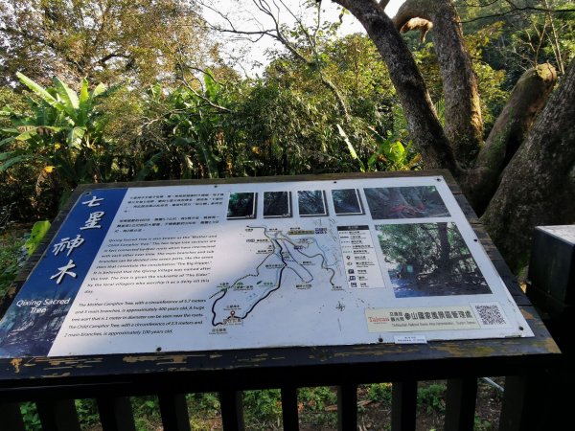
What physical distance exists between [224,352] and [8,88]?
12.0 meters

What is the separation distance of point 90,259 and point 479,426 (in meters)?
2.02

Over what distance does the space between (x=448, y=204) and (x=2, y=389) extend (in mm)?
1403

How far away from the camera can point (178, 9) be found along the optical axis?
618 cm

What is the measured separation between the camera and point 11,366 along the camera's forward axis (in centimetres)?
101

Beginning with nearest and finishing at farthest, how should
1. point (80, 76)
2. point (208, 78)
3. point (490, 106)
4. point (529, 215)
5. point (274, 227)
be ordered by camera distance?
1. point (274, 227)
2. point (529, 215)
3. point (208, 78)
4. point (490, 106)
5. point (80, 76)

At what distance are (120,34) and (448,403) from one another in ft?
51.9

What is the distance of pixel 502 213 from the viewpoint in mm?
2578

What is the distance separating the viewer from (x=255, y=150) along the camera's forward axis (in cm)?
482

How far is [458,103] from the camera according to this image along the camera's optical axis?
402 centimetres

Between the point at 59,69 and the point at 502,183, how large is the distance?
13.5 m

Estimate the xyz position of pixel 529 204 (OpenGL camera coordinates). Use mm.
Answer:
(1489, 68, -2473)

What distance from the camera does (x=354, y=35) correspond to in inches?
256

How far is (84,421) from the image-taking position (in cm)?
227

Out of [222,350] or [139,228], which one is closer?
[222,350]

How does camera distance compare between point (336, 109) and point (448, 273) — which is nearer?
point (448, 273)

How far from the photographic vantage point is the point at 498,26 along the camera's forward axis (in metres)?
6.73

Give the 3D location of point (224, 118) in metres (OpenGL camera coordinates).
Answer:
(-0.76, 1.18, -4.87)

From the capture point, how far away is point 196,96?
18.1ft

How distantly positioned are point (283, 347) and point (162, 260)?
0.48 meters

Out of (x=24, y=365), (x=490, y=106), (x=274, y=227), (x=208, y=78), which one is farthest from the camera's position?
(x=490, y=106)

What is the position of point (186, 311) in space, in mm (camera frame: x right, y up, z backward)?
(-276, -263, -1096)

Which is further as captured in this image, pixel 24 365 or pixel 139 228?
pixel 139 228
